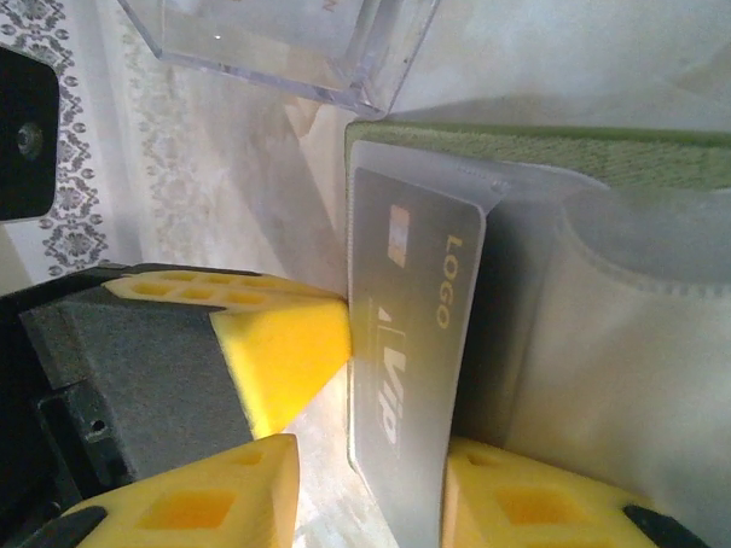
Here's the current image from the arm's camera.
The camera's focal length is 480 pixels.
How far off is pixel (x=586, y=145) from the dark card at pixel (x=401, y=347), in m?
About 0.048 m, straight-line.

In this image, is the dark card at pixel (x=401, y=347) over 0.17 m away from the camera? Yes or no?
no

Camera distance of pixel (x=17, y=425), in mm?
108 mm.

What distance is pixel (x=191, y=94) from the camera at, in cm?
That's 25.9 cm.

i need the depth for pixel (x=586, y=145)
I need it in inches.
That's 2.6 in.

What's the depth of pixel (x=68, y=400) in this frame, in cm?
Maybe 11.3 cm.

